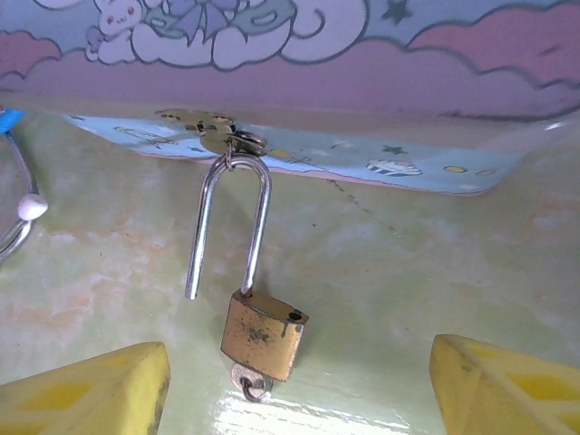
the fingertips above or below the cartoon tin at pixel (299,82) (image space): below
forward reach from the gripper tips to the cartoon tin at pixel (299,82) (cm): 1.0
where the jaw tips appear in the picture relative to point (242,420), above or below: above
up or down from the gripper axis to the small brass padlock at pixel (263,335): down
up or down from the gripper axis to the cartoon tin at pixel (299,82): up
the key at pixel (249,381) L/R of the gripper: left
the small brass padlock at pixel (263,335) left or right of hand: left
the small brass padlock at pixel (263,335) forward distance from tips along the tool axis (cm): 3.0
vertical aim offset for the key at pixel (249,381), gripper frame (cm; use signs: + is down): 4.9
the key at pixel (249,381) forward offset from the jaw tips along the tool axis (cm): 3.4
